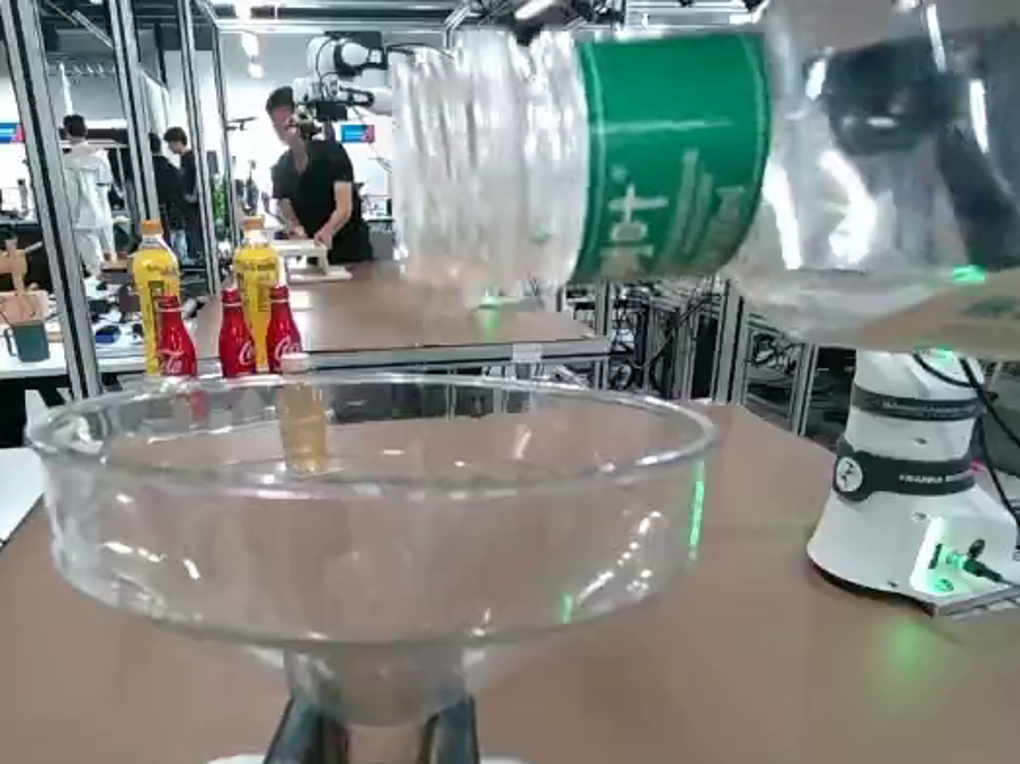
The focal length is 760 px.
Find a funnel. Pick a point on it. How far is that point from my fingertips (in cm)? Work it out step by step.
Where the fingertips would meet: at (386, 724), depth ≈ 15.6 cm
Funnel: at (385, 536), depth ≈ 10.1 cm
Ahead = object depth - fingertip depth = 10.1 - 15.6 = -5.5 cm
Right of the fingertips ≈ 0.3 cm
Down from the fingertips ≈ -4.3 cm
Straight-line distance = √(ahead² + right² + down²) = √((-5.5)² + 0.3² + (-4.3)²) = 7.0 cm
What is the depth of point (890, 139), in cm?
17.0
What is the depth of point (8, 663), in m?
0.707
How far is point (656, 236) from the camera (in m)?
0.190
